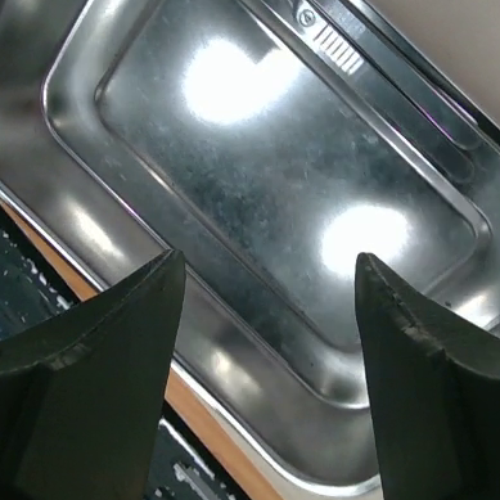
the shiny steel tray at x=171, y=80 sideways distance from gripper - Left 4.5cm
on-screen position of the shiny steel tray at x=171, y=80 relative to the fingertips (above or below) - Above
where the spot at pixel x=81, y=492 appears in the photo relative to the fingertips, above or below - Below
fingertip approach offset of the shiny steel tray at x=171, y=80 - 10.0cm
